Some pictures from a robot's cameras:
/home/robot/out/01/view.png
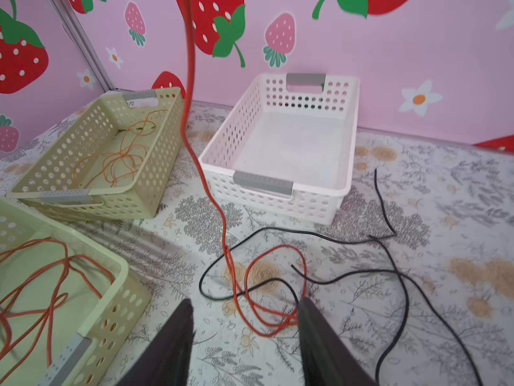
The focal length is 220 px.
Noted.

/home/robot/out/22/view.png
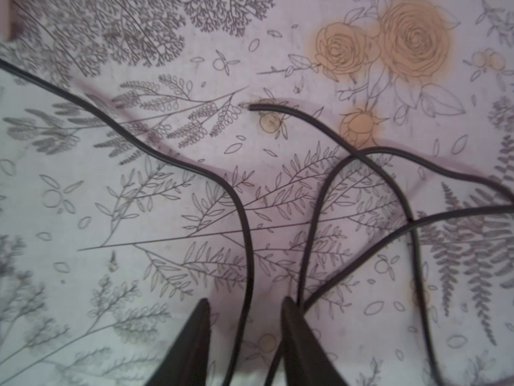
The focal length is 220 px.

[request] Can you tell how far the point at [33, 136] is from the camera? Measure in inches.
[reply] 3.7 inches
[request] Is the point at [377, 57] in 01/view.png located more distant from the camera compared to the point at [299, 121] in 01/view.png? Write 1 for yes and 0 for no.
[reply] 0
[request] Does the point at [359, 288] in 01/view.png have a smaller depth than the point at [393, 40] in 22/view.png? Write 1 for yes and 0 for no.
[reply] 0
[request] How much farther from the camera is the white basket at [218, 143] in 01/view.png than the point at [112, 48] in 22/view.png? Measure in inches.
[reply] 9.8 inches
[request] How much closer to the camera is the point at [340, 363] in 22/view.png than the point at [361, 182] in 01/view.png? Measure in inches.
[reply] 10.4 inches
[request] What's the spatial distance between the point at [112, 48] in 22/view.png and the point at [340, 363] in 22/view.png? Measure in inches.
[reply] 7.0 inches
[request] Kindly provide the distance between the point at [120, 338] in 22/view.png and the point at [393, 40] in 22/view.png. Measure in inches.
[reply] 7.5 inches
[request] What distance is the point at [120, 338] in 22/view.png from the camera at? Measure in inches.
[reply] 3.7 inches
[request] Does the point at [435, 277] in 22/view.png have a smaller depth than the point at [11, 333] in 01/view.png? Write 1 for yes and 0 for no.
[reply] 1
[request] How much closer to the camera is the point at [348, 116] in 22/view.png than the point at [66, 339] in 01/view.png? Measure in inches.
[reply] 5.6 inches
